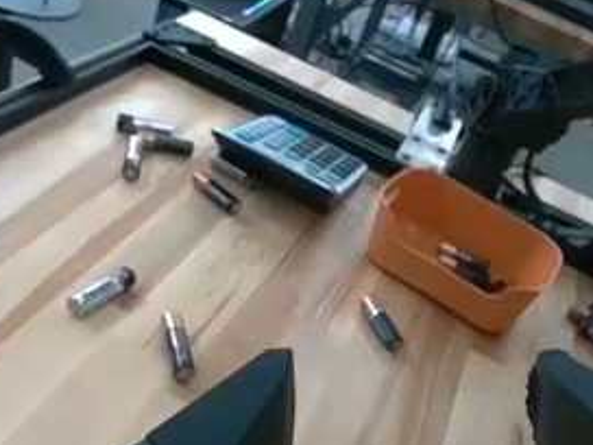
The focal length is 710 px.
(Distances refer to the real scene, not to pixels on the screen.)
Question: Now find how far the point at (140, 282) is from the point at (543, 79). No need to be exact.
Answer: Just about 39 cm.

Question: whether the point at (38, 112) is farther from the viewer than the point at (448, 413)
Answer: yes

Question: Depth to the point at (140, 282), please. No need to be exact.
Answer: About 50 cm.

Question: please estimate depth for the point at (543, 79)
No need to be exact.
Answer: 62 cm.

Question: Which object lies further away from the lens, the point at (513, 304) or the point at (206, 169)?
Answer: The point at (206, 169) is deeper.

